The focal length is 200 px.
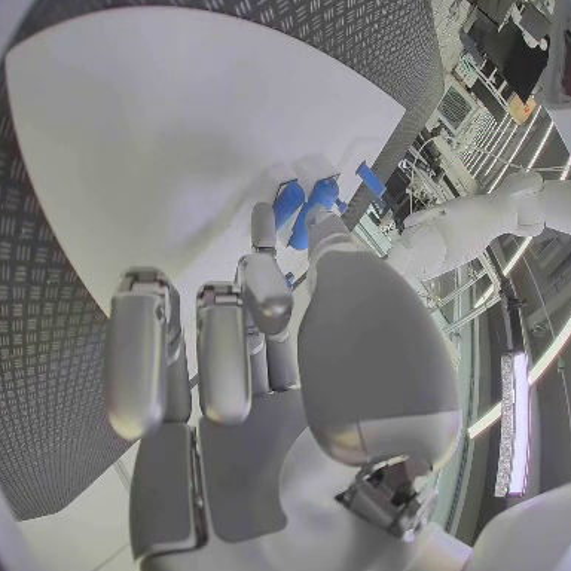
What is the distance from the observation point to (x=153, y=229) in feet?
0.289

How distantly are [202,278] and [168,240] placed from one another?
5.5 cm

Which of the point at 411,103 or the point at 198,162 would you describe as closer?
the point at 198,162

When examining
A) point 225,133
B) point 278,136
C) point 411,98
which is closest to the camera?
point 225,133

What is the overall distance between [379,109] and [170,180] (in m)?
0.217

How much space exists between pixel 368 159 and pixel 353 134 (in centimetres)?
9.1

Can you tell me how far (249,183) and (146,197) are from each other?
0.205ft

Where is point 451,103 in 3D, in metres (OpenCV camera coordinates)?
(1.738, -1.541, 1.307)

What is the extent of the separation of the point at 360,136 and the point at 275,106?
0.445ft

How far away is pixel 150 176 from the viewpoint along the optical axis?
0.069 meters

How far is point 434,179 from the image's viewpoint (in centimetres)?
56.3

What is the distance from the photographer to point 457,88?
113.5cm

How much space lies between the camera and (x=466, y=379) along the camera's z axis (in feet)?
5.301

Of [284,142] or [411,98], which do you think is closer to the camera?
[284,142]

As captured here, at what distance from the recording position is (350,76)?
0.359ft

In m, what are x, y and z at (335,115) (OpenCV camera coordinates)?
(0.037, -0.105, 0.130)

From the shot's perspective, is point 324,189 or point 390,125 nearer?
point 324,189

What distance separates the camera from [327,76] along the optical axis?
97 mm

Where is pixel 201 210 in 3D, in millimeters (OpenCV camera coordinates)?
(-48, -33, 105)

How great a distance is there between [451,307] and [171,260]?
285.1 cm

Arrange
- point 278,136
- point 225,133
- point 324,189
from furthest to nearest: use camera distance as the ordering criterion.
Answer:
point 324,189 > point 278,136 > point 225,133

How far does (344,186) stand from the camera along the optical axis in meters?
0.248

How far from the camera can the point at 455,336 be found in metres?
1.919
